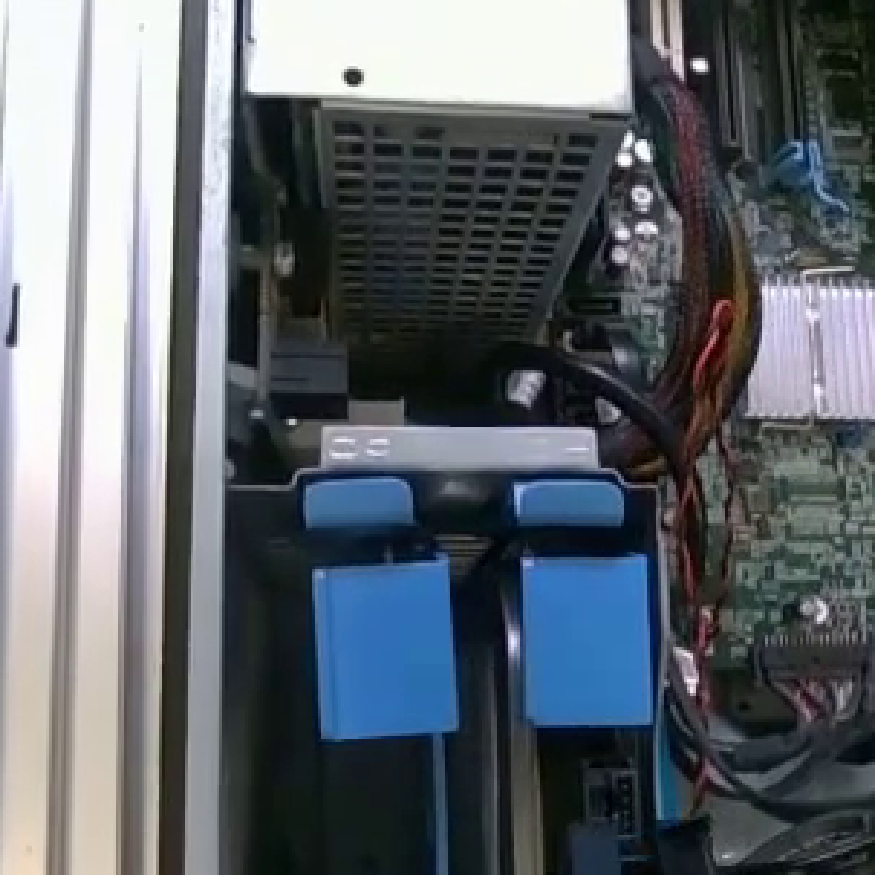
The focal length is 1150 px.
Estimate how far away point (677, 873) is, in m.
0.134
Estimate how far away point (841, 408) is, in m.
0.334
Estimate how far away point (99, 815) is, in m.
0.308
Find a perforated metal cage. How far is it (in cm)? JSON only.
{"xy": [463, 212], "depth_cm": 22.1}
